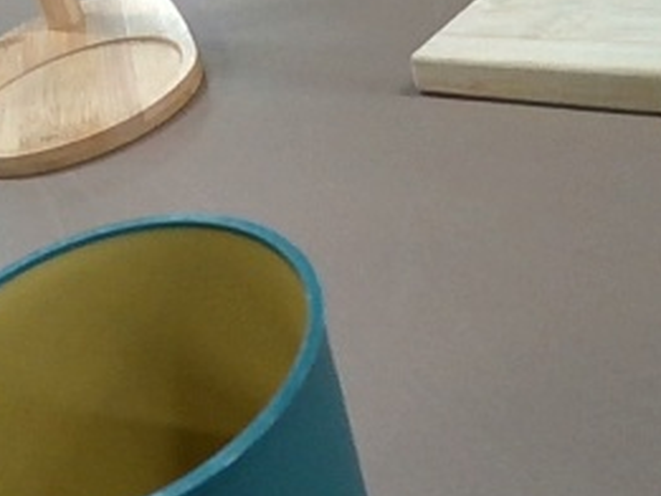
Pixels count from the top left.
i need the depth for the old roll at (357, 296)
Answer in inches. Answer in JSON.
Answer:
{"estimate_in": null}
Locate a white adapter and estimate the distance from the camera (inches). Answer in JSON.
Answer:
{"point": null, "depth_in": null}
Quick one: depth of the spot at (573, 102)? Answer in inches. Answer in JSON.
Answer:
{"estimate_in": 15.6}
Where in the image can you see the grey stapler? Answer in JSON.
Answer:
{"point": null}
